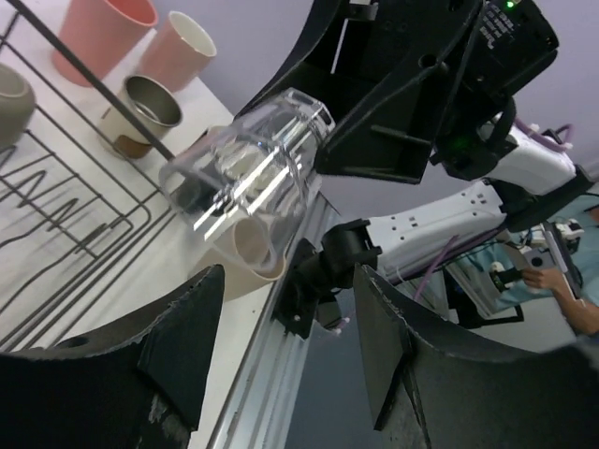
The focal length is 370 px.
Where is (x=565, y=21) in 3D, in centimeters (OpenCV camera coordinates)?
(42.1, -33.4, 58.4)

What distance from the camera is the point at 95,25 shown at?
0.411m

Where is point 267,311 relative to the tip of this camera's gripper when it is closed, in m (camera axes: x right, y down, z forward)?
(-0.047, 0.097, 0.377)

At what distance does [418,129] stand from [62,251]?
343 millimetres

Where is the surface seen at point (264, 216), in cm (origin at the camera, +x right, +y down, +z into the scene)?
(-1.7, -0.5, 15.3)

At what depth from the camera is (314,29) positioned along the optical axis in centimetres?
21.9

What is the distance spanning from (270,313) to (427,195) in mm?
479

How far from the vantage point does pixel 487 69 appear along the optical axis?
256 mm

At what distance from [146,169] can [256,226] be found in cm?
38.8

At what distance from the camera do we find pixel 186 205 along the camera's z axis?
0.149 m

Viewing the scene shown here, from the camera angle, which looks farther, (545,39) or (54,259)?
(54,259)

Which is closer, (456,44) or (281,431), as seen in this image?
(456,44)

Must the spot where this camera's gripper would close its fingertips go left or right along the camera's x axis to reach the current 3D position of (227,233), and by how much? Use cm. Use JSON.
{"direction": "left", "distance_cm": 2.5}

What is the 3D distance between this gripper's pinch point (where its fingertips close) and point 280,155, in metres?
0.055

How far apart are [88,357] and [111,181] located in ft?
1.398

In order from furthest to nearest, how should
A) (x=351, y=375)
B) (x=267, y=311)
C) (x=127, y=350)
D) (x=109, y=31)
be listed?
(x=351, y=375) > (x=267, y=311) > (x=109, y=31) > (x=127, y=350)

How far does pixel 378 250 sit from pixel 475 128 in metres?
0.246

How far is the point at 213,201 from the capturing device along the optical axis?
14.5 cm

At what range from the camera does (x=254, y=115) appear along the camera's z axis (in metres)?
0.167

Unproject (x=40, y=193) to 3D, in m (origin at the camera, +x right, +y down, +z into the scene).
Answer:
(-0.264, -0.034, 0.360)

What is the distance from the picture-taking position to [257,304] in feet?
1.718

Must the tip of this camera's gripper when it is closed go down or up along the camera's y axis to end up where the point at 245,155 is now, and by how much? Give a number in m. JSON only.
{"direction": "up", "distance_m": 0.053}

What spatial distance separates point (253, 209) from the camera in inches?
5.80

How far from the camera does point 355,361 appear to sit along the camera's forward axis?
62.8cm

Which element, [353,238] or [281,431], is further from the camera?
[353,238]

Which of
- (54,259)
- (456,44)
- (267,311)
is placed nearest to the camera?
(456,44)

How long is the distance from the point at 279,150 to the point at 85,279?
0.297 meters
